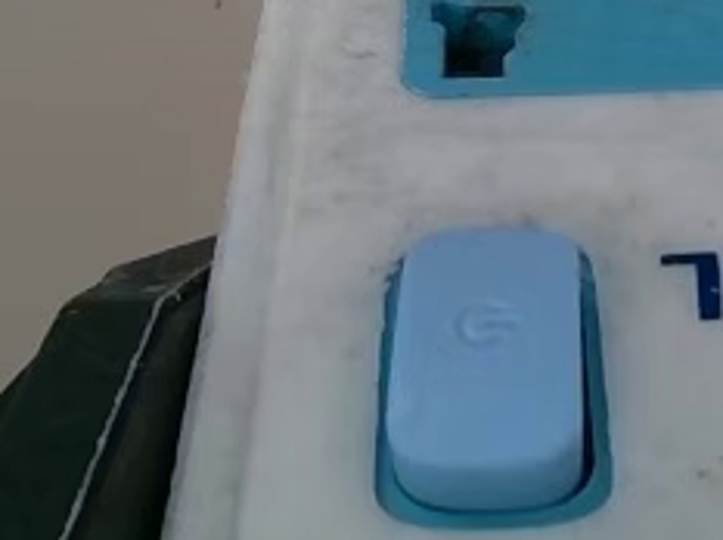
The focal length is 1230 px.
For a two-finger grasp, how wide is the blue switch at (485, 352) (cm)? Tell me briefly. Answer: About 1.1 centimeters.
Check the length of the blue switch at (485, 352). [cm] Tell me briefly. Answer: About 1.6 centimeters.
